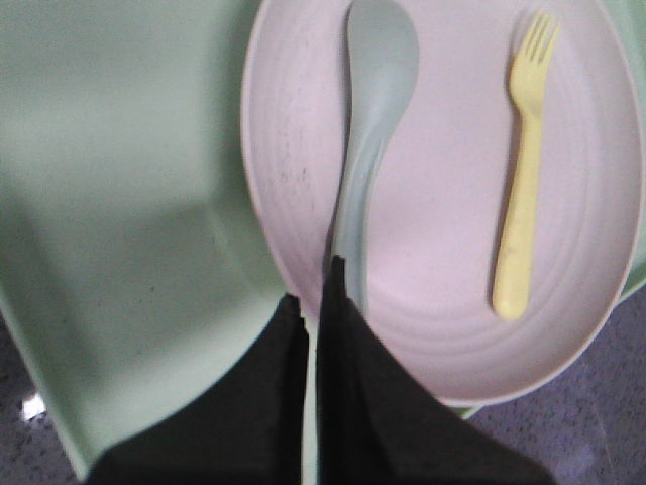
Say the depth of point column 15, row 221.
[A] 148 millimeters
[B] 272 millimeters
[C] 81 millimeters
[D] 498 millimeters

[A]

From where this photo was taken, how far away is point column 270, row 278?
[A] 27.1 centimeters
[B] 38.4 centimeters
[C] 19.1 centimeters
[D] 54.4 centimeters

[C]

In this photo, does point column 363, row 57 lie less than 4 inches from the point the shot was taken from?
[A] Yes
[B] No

[B]

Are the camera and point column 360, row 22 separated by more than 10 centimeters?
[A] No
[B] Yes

[B]

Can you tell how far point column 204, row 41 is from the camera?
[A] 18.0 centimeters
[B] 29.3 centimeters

[A]

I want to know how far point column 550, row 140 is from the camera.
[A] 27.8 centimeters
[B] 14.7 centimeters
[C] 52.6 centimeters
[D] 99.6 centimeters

[A]

